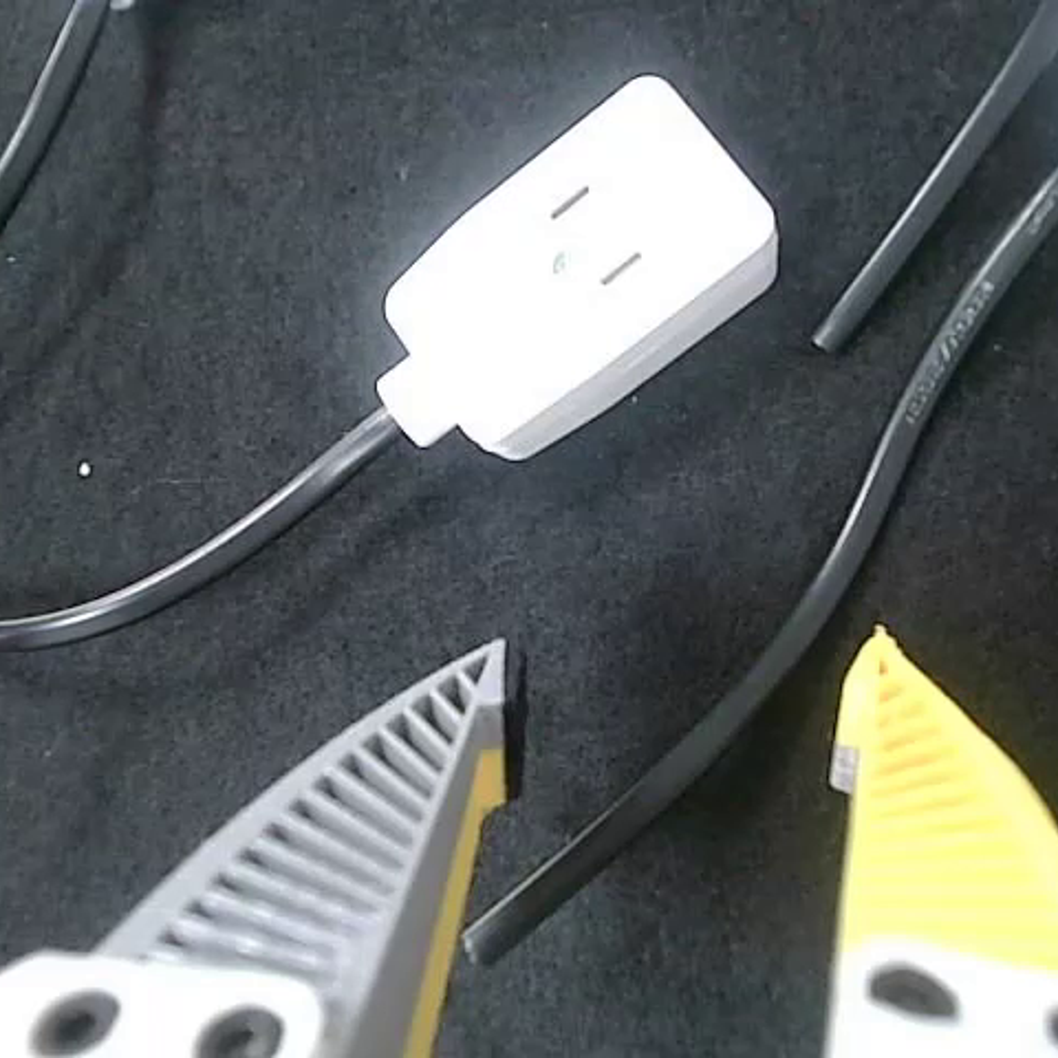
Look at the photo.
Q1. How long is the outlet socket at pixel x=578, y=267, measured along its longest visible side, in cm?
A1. 5.6 cm

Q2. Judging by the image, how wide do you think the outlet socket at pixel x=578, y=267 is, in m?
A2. 0.032 m

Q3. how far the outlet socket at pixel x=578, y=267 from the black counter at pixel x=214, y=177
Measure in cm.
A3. 7.8 cm

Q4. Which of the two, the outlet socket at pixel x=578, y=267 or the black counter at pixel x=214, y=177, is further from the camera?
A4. the black counter

